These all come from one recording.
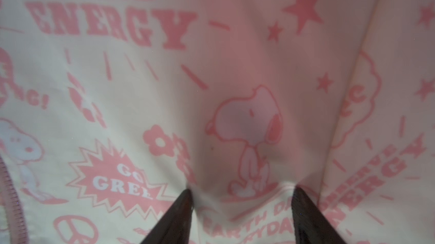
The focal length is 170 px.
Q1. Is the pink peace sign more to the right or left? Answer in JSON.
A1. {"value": "left"}

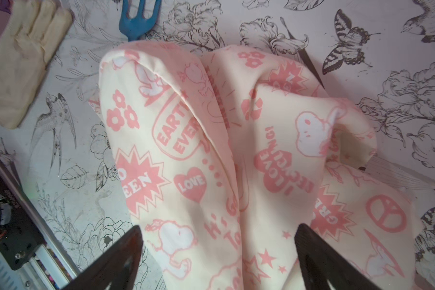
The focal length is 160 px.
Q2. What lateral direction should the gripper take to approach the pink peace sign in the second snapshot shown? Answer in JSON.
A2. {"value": "right"}

